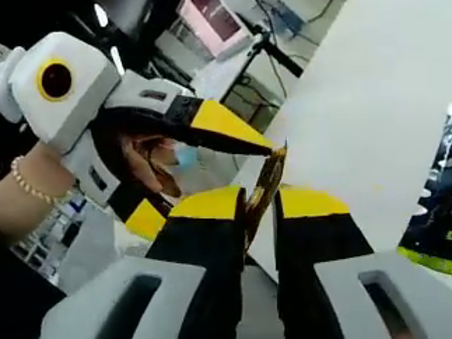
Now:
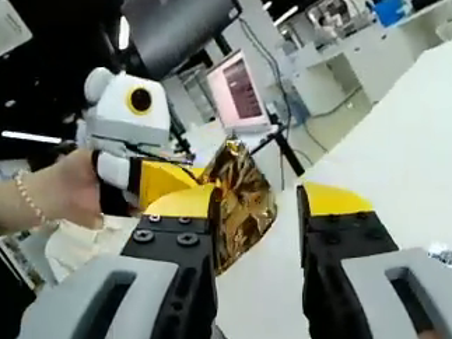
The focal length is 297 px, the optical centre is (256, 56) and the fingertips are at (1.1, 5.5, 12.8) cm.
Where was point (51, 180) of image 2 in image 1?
[37, 163]
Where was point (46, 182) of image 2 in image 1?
[35, 166]
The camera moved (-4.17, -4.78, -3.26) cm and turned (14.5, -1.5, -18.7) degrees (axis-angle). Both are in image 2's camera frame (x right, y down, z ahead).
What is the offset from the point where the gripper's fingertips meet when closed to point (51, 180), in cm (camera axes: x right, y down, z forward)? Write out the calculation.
In image 1: (37, 163)
Lens distortion: too large to triangulate
Depth by eye ≈ 23.8 cm
Right of the camera ≈ -21.7 cm
Down from the camera ≈ 13.0 cm
From the fingertips = (right, down, depth) − fingertips = (-21.7, 13.0, 23.8) − (1.1, 5.5, 12.8) = (-22.8, 7.5, 11.0) cm
Would closing now pinch that exact spot? no
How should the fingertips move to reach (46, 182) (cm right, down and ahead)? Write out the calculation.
In image 1: (35, 166)
Lens distortion: too large to triangulate
Depth by eye ≈ 23.4 cm
Right of the camera ≈ -22.1 cm
Down from the camera ≈ 13.3 cm
From the fingertips = (right, down, depth) − fingertips = (-22.1, 13.3, 23.4) − (1.1, 5.5, 12.8) = (-23.2, 7.8, 10.6) cm
Would closing now pinch that exact spot? no
